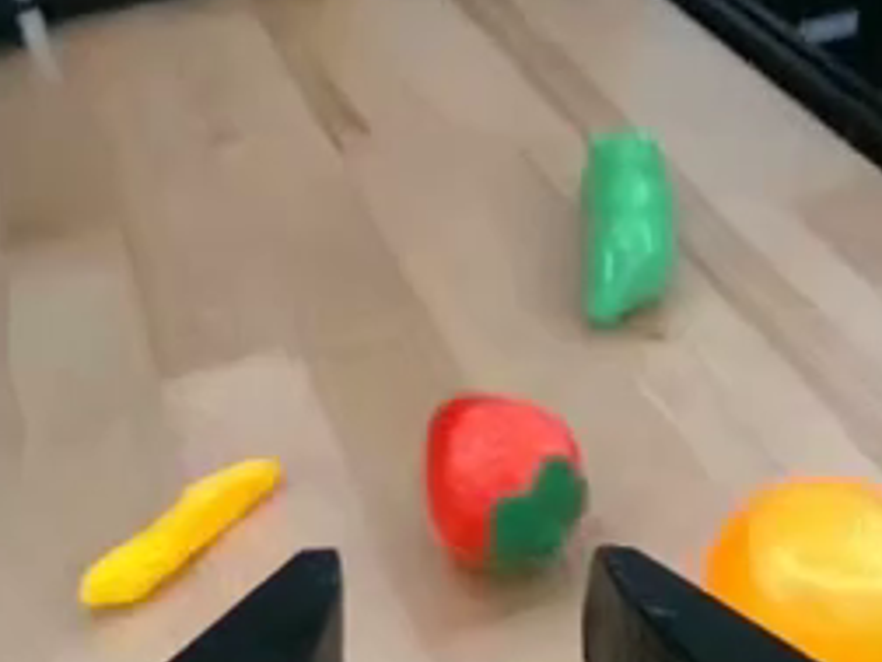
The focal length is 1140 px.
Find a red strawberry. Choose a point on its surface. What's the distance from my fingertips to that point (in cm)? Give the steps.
Where the fingertips would meet: pixel (473, 602), depth ≈ 11.0 cm
Red strawberry: pixel (498, 478), depth ≈ 27.8 cm
Ahead = object depth − fingertip depth = 27.8 − 11.0 = 16.8 cm
Right of the fingertips ≈ 2.2 cm
Down from the fingertips ≈ -0.1 cm
Total distance = √(ahead² + right² + down²) = √(16.8² + 2.2² + (-0.1)²) = 16.9 cm
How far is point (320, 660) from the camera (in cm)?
8.2
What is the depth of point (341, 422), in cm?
35.2
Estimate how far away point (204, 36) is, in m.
0.560
